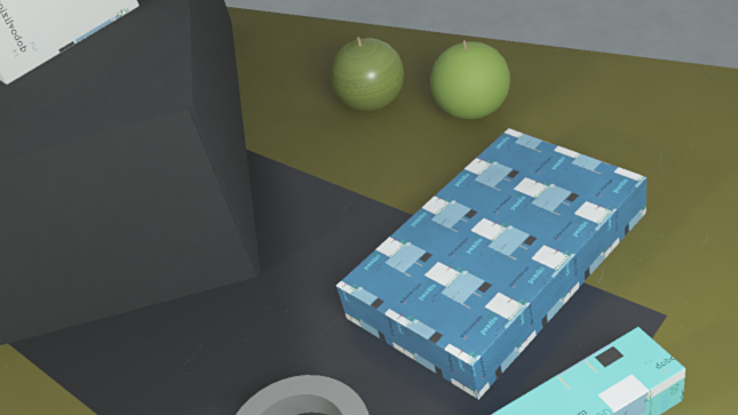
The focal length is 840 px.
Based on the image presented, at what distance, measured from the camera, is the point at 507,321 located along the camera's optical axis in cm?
63.6

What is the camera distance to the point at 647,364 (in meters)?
0.59

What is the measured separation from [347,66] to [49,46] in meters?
0.30

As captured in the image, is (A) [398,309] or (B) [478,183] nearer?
(A) [398,309]

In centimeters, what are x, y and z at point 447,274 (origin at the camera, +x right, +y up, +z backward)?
(6.3, -5.4, -68.2)

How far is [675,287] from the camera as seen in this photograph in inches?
26.97

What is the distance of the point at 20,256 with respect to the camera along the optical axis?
722 millimetres

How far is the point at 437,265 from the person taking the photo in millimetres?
692

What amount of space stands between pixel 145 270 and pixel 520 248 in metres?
0.33

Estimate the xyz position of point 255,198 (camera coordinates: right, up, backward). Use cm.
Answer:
(-11.8, 0.9, -87.3)

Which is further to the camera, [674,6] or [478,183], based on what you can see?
[674,6]

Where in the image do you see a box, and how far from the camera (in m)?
(493, 257), 0.687 m

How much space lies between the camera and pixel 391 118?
0.93 m

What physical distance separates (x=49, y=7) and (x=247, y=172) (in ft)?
0.85

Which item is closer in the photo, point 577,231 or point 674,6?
point 577,231

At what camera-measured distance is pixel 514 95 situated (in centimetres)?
91.8

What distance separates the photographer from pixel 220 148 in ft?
2.45

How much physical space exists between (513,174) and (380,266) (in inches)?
6.00
